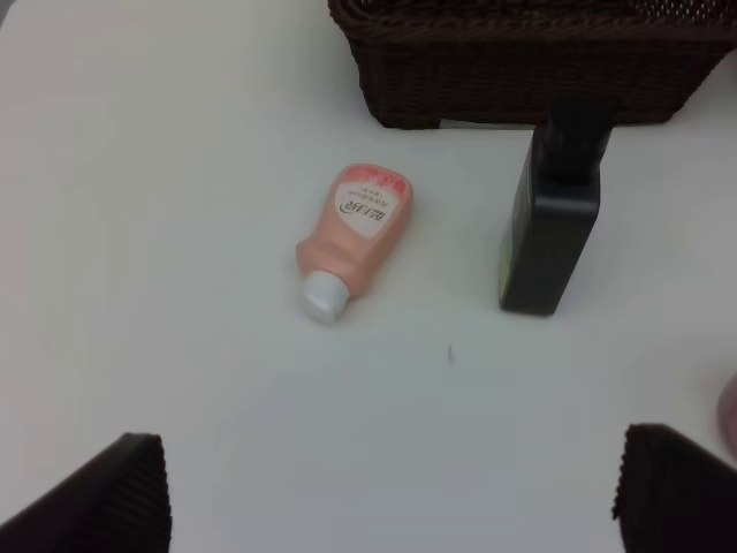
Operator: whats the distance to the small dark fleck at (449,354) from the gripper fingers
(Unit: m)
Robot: 0.297 m
